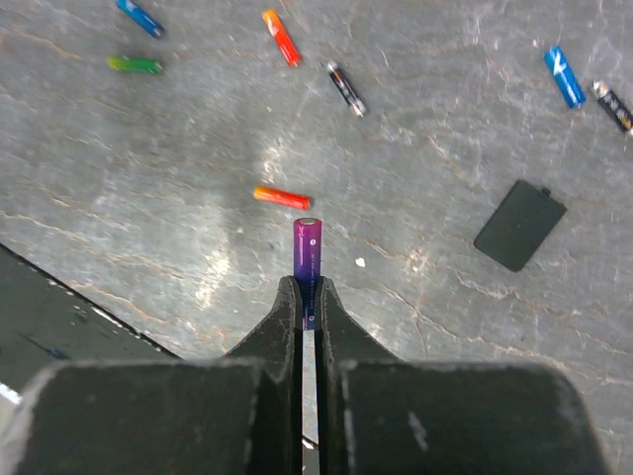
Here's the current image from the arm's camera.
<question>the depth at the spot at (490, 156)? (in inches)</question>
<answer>10.8</answer>
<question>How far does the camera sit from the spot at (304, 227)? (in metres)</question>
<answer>0.136</answer>
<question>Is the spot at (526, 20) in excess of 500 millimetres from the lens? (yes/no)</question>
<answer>no</answer>
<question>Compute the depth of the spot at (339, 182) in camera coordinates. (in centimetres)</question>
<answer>29.3</answer>
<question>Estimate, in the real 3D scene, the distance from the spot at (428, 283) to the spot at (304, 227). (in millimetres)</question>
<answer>181</answer>
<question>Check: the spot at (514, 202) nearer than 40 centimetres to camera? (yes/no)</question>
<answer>yes</answer>
